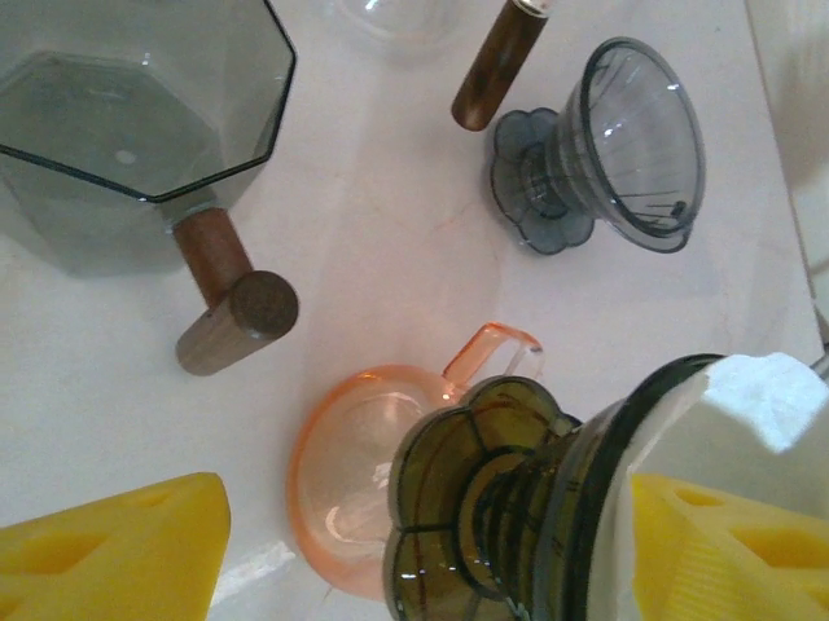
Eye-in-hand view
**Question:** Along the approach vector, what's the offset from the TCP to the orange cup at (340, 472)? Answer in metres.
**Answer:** 0.107 m

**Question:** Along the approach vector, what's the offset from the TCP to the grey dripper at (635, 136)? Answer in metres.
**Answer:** 0.246 m

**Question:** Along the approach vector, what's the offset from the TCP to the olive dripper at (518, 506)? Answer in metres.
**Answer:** 0.028 m

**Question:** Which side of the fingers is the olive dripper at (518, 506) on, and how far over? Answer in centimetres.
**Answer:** Right by 2.5 cm

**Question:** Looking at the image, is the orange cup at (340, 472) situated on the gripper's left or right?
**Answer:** Left

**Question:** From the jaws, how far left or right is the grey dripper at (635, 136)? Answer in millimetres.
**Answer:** Right by 127 mm

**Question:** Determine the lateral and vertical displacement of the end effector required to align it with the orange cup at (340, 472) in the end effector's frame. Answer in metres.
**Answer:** Left by 0.037 m and down by 0.095 m

